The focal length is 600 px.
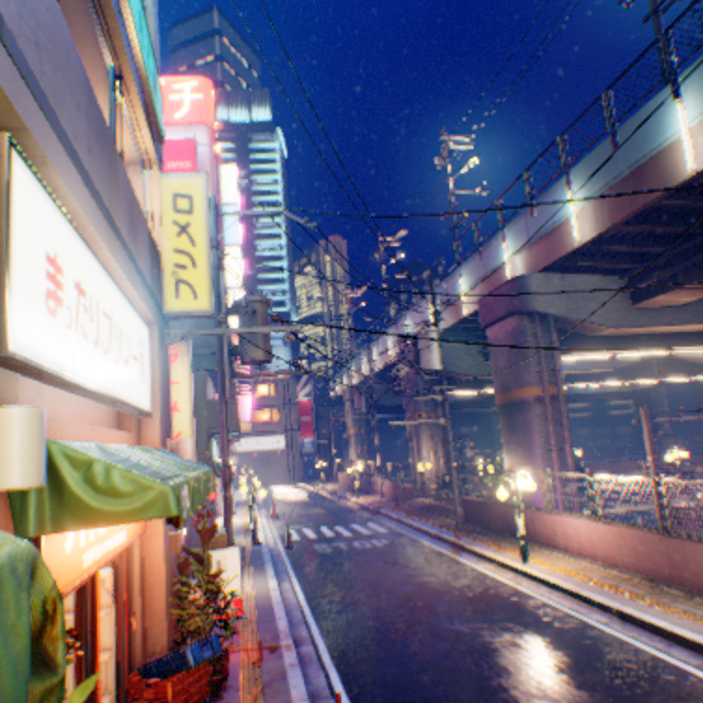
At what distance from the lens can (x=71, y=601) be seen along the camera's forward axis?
7475 millimetres

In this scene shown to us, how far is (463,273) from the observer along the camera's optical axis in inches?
1178

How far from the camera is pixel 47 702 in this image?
1.16m

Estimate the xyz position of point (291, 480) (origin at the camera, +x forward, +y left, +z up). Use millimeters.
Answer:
(66986, 7051, -14522)

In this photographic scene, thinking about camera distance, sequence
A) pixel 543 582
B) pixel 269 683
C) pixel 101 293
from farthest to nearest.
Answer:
pixel 543 582 → pixel 269 683 → pixel 101 293

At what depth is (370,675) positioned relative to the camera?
9.47 meters

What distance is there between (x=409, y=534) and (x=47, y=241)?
22.0m

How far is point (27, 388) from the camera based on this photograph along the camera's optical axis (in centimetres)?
461

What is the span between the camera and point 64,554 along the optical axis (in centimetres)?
440

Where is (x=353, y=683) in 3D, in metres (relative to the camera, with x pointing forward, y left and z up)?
(9.20, 0.02, -5.10)

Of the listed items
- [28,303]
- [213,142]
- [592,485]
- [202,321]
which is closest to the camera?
[28,303]

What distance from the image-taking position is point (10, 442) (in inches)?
110

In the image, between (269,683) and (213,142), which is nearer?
(269,683)

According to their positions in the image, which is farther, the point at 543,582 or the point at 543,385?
the point at 543,385

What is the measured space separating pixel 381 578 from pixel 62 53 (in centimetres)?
1495

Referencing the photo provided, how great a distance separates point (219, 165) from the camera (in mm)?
46179

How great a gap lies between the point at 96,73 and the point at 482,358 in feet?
104

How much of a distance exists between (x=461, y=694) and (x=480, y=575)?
25.5ft

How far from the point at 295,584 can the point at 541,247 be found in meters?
14.7

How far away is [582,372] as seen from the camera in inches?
1535

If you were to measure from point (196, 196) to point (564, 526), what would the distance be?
1365 centimetres

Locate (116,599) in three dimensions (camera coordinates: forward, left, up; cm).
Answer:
(755, 310, -325)

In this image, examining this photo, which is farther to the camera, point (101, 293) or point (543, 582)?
point (543, 582)
